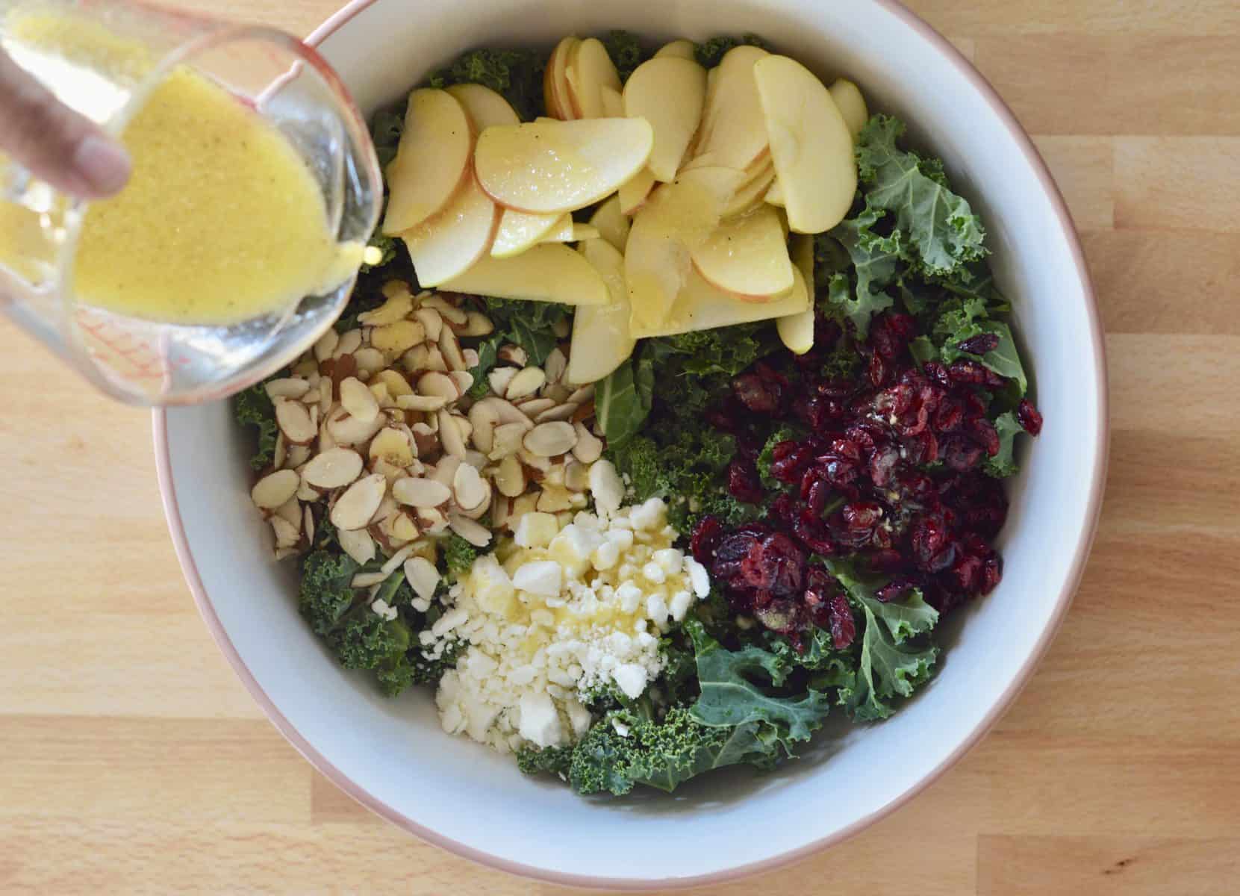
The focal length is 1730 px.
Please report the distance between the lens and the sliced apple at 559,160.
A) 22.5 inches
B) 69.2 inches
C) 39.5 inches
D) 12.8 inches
A
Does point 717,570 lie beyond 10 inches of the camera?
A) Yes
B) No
A
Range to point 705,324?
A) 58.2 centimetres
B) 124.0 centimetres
A
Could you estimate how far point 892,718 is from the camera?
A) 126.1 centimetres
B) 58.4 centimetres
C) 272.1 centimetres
B
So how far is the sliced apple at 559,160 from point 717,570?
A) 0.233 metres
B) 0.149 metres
B
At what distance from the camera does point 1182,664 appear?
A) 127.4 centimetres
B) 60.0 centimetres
B
